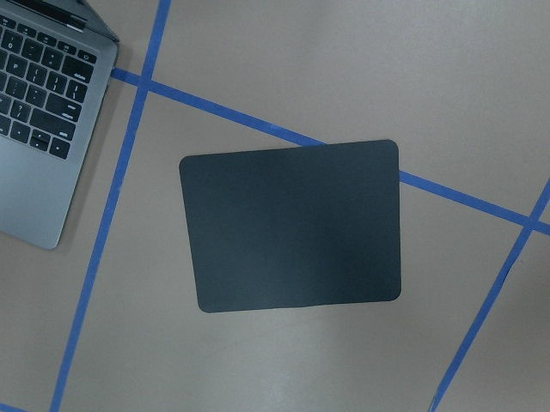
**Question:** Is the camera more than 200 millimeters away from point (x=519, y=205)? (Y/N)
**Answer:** Y

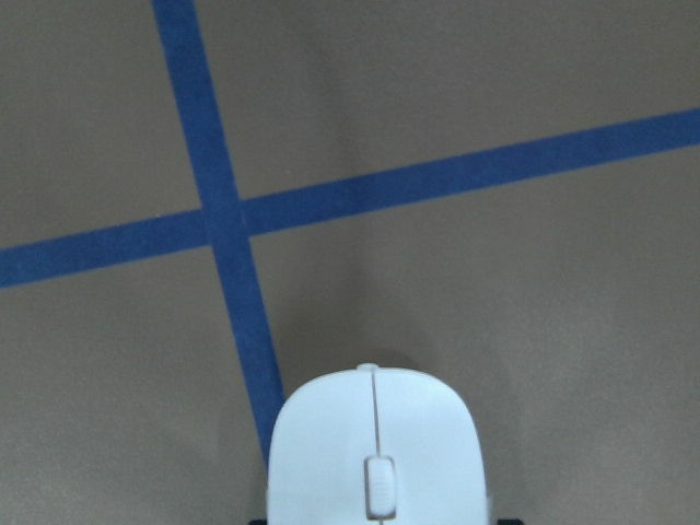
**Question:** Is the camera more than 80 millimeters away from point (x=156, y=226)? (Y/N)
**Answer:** Y

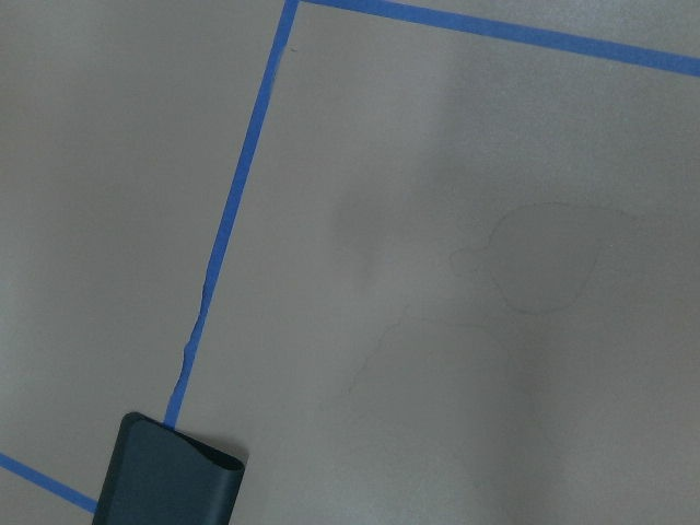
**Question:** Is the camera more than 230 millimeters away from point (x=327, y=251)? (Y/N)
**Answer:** Y

